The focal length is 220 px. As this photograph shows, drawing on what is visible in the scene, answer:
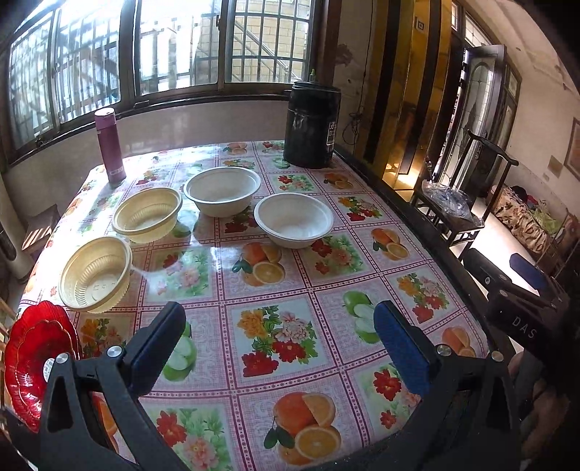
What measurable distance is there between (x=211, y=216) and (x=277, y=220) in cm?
12.5

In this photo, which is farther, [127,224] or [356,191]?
[356,191]

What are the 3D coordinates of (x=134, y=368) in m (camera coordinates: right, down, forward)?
(-0.051, 0.047, 0.057)

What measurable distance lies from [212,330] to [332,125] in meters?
0.570

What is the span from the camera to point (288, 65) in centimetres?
128.0

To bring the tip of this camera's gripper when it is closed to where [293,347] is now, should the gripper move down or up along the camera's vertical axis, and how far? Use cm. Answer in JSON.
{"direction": "down", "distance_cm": 9.7}

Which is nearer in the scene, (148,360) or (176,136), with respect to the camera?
(148,360)

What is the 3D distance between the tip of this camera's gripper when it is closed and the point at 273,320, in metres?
0.160

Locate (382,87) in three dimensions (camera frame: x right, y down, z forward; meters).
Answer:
(0.709, -1.029, 1.158)

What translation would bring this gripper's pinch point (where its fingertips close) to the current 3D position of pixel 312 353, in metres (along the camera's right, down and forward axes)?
(0.041, 0.104, 0.109)

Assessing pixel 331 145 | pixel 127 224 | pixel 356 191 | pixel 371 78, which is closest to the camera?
pixel 127 224

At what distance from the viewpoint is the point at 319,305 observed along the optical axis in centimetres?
29.4

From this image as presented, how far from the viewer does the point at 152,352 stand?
70 millimetres

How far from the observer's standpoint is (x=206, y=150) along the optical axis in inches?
26.97

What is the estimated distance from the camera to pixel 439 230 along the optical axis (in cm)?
117.9

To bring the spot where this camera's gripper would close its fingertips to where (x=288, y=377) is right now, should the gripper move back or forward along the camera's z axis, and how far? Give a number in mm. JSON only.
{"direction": "forward", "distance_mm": 84}

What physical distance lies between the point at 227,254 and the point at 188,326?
5.37 inches

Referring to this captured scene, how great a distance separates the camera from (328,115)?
0.531m

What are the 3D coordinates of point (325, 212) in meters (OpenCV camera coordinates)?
(0.083, -0.045, 0.390)

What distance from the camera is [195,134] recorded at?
3.993ft

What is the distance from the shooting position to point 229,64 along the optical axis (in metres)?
1.096

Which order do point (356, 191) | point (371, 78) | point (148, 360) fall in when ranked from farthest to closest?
point (371, 78) → point (356, 191) → point (148, 360)

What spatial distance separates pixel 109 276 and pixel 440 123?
264.0 centimetres

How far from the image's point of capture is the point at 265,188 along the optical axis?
51.6cm

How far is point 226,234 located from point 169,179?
292 millimetres

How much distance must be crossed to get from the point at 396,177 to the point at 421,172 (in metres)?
0.303

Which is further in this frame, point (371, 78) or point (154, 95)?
point (371, 78)
